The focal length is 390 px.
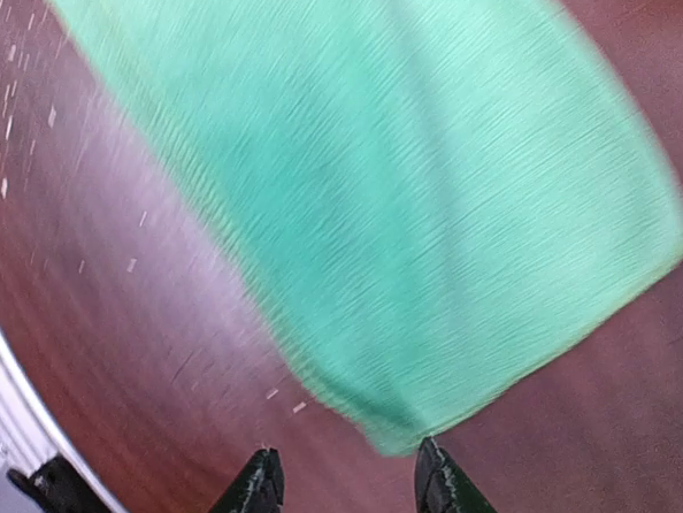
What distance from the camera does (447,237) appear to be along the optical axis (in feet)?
0.404

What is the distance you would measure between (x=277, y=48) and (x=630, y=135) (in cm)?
13.2

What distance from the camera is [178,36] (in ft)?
0.425

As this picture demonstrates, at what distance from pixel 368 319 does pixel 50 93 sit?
0.184 m

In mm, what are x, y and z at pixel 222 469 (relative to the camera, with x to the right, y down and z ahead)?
(-53, 95, 151)

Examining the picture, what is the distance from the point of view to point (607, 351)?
121mm

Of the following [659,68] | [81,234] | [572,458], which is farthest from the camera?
[81,234]

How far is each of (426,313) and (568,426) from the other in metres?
0.078

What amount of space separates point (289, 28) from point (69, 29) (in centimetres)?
12.1

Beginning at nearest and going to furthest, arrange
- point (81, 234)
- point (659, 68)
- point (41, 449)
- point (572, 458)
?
point (659, 68), point (572, 458), point (81, 234), point (41, 449)

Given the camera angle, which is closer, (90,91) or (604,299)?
(604,299)

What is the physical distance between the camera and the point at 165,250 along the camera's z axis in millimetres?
141

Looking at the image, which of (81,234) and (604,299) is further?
(81,234)

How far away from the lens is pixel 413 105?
120 mm

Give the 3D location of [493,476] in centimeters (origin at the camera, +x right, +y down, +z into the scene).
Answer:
(6.2, 9.0, 13.3)

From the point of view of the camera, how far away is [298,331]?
0.136 meters

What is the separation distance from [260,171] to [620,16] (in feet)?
0.501

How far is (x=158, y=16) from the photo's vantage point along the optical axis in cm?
13.0

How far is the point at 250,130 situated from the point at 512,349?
119 millimetres

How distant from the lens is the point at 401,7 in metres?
0.116

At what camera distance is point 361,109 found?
0.122 m

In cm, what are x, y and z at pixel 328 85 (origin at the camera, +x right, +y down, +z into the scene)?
(-0.4, -5.7, 12.3)
